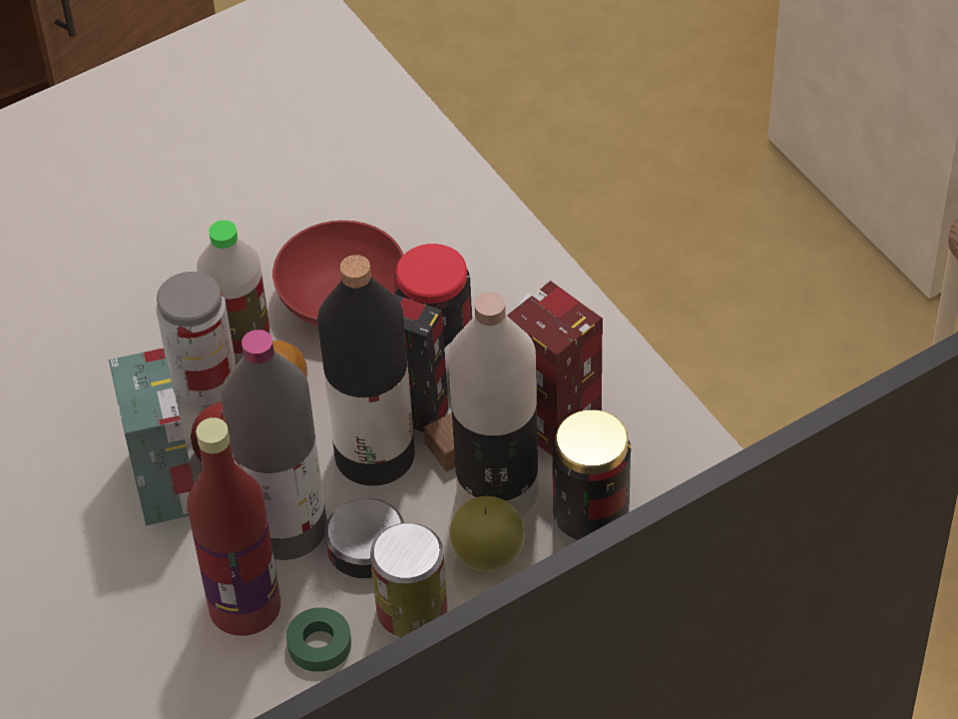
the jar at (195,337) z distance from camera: 8.7 feet
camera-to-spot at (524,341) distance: 8.1 feet
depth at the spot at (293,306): 9.3 feet
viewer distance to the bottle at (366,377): 8.3 feet
